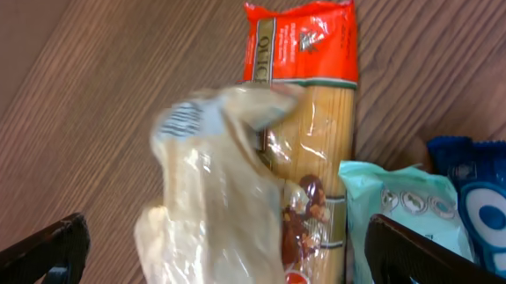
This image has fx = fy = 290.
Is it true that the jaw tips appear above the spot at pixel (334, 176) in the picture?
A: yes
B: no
B

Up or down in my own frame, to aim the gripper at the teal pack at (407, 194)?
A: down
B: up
A

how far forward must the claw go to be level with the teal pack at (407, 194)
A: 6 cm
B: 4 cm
A

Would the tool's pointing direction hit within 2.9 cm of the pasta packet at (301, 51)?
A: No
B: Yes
A

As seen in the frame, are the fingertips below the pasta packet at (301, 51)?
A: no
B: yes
B

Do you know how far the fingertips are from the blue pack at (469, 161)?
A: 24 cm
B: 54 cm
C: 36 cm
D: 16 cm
D

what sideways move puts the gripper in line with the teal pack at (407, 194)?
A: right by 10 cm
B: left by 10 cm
A

